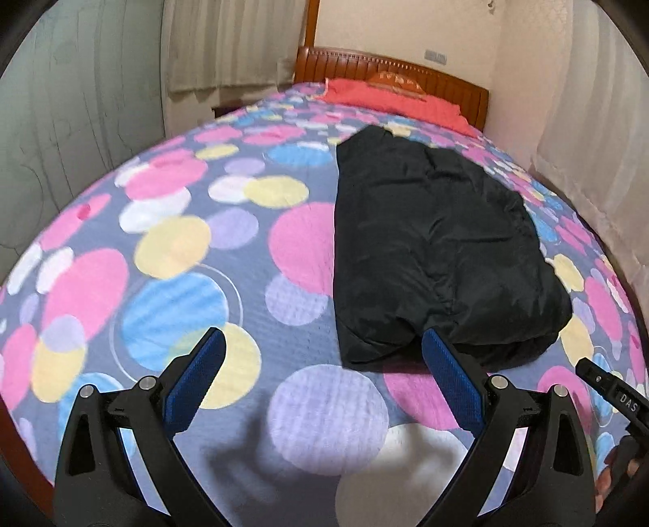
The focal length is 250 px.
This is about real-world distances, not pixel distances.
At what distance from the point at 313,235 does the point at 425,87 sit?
1.75m

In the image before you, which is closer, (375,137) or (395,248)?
(395,248)

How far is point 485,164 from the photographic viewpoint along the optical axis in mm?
716

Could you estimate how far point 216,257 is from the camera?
0.26m

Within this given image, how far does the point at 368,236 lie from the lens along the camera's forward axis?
0.21 m

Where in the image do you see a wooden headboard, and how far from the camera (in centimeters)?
(390, 66), 131.4 centimeters

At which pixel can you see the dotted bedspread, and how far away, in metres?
(194, 251), 0.258 metres

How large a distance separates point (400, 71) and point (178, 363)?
194.5 centimetres

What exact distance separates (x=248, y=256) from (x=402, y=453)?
244mm

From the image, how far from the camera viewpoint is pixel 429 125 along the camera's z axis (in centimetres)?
105.9

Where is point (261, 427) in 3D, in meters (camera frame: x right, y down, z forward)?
(-0.045, 0.118, 0.143)

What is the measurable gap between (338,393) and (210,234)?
0.756 feet

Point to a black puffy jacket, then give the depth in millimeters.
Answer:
(425, 242), 193 millimeters

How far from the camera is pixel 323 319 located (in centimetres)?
22.3

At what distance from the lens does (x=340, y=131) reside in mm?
699

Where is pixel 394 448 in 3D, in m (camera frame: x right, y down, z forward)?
(0.050, 0.136, 0.138)

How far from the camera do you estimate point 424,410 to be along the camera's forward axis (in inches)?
6.42

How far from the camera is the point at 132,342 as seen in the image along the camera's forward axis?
162mm

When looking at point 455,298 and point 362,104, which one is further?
point 362,104

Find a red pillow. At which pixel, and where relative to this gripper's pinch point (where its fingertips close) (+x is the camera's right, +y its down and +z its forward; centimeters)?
(389, 97), offset (35.5, -95.6, 101.7)

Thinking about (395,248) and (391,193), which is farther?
(391,193)
